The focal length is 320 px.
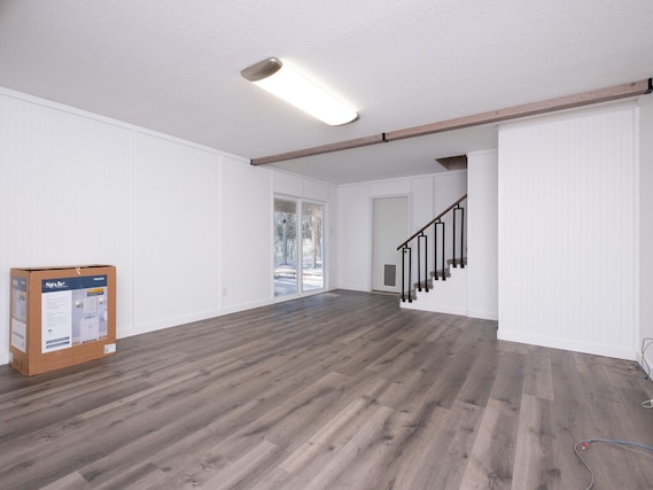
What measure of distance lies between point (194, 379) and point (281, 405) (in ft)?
2.95

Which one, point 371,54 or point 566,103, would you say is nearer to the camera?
point 371,54

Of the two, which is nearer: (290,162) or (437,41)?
(437,41)

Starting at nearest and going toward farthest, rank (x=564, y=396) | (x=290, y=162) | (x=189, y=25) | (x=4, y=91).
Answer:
(x=189, y=25) → (x=564, y=396) → (x=4, y=91) → (x=290, y=162)

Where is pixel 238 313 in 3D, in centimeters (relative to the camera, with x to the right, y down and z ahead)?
(-141, 110, 511)

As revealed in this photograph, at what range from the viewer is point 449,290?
5.32 metres

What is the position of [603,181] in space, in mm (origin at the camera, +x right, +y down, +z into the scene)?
(2818, -644, 3312)

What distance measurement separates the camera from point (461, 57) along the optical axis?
2419mm

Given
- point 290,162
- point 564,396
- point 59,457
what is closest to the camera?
point 59,457

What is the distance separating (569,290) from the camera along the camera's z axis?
3492 millimetres

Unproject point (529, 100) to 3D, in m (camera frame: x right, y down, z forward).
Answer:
(1.97, -1.41, 3.15)

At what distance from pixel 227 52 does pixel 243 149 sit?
262 centimetres

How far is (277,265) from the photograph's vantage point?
6.20 metres

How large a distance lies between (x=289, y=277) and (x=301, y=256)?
0.51 meters

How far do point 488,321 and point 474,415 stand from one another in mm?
2927

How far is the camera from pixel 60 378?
2670mm

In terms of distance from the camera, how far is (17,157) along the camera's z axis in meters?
3.00

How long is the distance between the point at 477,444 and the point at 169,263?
3.96 m

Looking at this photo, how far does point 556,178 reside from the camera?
139 inches

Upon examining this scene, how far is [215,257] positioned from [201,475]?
11.9 feet

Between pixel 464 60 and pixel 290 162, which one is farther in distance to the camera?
pixel 290 162

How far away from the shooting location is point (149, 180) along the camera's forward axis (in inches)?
160

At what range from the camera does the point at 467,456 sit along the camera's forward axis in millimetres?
1742
